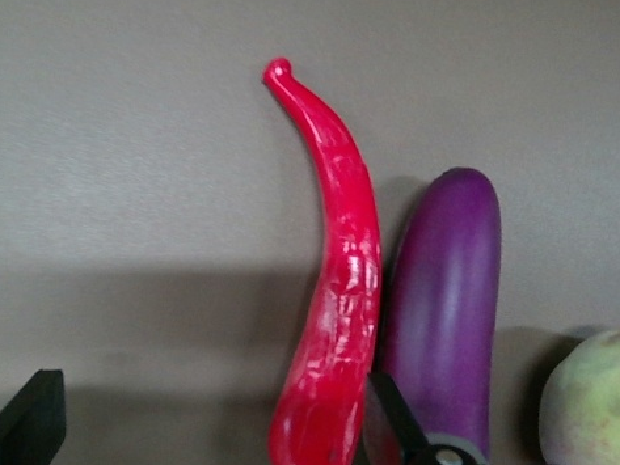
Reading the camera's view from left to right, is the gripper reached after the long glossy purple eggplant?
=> no
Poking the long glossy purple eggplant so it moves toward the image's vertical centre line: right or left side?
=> right
